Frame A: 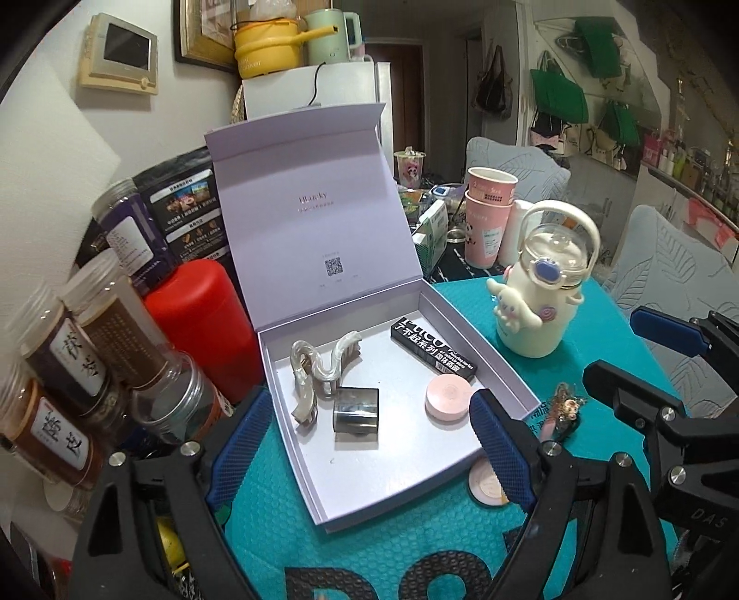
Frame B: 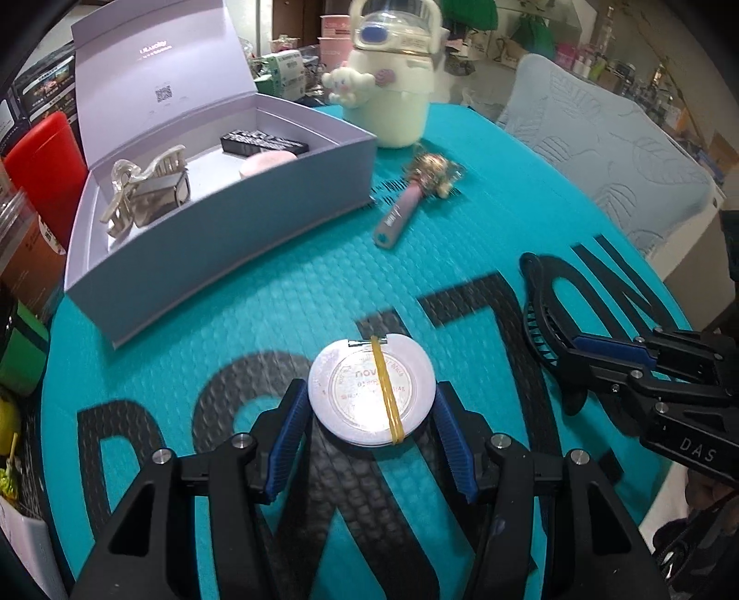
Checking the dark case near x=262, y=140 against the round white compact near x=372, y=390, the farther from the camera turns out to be the dark case.
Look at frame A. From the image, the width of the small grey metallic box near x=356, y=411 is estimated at 43 mm.
